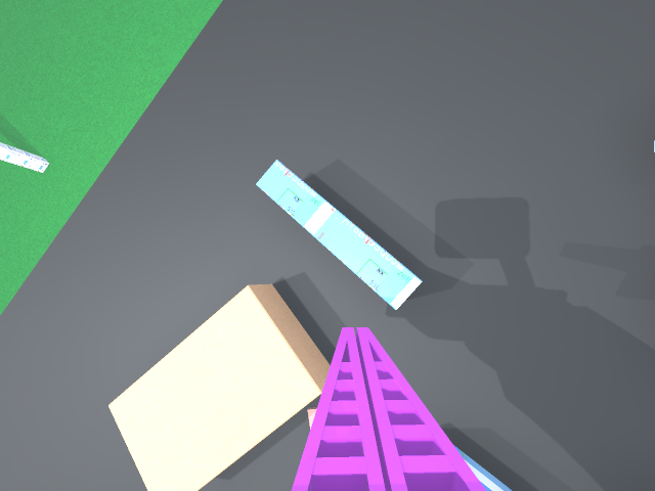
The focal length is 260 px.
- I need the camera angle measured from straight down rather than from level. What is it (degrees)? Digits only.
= 14
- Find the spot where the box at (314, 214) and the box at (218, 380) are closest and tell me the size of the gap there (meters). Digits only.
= 0.058
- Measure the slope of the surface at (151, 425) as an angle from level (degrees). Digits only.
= 0
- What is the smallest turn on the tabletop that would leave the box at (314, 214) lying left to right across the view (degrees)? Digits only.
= 42
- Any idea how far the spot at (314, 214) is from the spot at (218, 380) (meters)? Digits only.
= 0.134
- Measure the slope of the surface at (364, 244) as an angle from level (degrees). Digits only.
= 0
